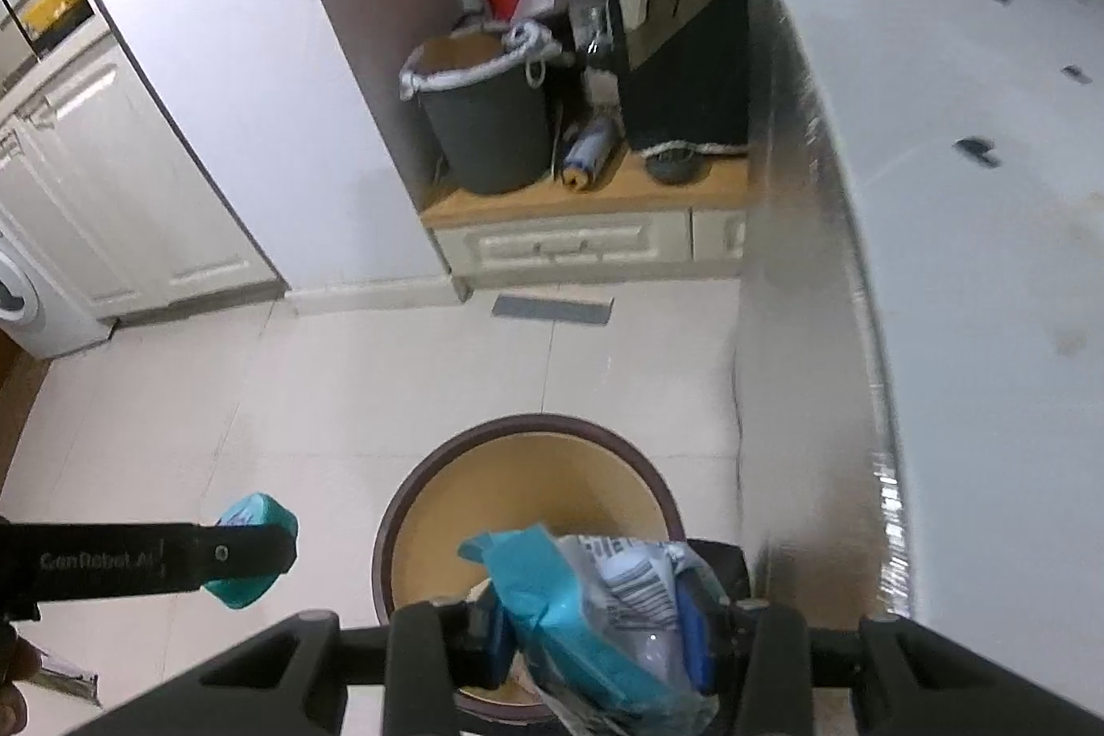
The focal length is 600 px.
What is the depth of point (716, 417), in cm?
103.9
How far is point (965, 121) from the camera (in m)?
0.277
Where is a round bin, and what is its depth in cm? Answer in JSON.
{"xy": [511, 473], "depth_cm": 54.8}
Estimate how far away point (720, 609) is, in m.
0.102
